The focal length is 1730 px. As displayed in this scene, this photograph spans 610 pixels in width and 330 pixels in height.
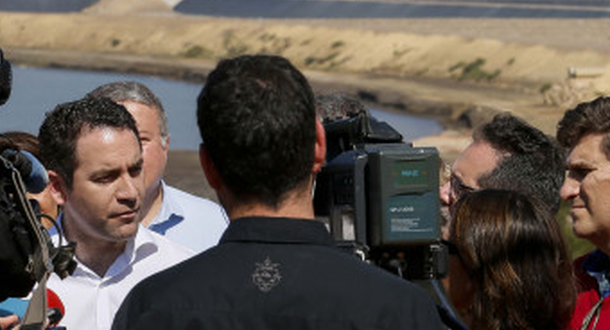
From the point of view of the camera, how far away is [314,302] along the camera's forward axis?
11.2 ft

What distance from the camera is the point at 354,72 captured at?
246 ft

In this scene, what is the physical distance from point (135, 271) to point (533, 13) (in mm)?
74533

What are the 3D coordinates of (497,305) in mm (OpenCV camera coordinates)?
(463, 338, 4149)

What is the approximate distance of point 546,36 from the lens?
74.7 m

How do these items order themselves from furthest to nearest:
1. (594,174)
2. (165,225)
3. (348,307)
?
(165,225) > (594,174) > (348,307)

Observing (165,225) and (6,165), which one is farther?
(165,225)

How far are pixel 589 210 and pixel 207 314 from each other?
1.79m

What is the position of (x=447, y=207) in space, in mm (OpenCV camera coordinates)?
(510, 151, 6180)

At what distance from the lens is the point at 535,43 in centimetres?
6953

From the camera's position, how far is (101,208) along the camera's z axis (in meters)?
5.43

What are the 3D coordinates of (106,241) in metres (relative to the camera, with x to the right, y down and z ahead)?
(-0.63, 0.24, 5.49)

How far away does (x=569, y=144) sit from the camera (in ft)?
16.6

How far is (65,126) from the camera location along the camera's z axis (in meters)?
5.50

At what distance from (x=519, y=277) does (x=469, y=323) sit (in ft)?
0.55

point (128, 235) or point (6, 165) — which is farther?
point (128, 235)

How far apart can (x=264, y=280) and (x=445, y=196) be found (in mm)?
2630

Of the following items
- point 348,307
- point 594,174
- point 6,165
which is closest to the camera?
point 348,307

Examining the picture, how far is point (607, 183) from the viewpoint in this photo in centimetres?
490

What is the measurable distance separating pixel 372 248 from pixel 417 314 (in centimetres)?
39

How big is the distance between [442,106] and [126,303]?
185 ft

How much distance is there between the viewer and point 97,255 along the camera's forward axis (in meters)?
5.53
